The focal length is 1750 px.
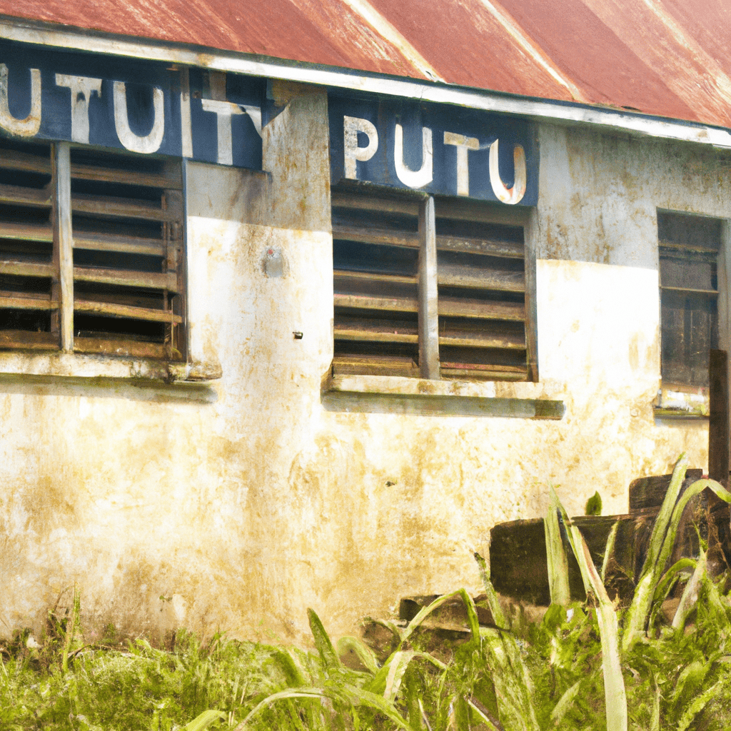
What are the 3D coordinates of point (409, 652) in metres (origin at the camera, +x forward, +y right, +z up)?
(6.00, 0.15, -0.98)

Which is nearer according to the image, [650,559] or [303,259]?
[650,559]

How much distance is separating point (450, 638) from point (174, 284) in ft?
9.20

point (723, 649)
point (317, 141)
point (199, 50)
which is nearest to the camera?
point (723, 649)

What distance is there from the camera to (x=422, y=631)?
8.36m

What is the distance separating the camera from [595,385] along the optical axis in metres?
11.5

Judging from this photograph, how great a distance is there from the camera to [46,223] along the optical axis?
9367 millimetres

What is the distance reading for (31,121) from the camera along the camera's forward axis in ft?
29.5

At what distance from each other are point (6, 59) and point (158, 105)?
0.97 m

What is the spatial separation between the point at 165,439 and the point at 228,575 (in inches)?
32.0

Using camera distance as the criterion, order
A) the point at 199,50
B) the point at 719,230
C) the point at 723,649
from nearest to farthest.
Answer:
the point at 723,649, the point at 199,50, the point at 719,230

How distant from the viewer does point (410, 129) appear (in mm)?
10719

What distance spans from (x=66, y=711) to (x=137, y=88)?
4.01 meters

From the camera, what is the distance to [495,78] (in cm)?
1044

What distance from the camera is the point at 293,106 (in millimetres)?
10375

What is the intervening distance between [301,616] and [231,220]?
2.25 m

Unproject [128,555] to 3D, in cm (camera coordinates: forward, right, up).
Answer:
(912, -123, -99)

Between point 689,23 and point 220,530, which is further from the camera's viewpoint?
point 689,23

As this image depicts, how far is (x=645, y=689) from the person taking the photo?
6090mm

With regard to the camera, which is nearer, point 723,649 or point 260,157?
point 723,649

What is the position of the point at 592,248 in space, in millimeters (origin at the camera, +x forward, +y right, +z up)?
(11750, 1519, 787)

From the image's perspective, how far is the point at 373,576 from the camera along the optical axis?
399 inches

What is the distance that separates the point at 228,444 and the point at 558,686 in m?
3.79
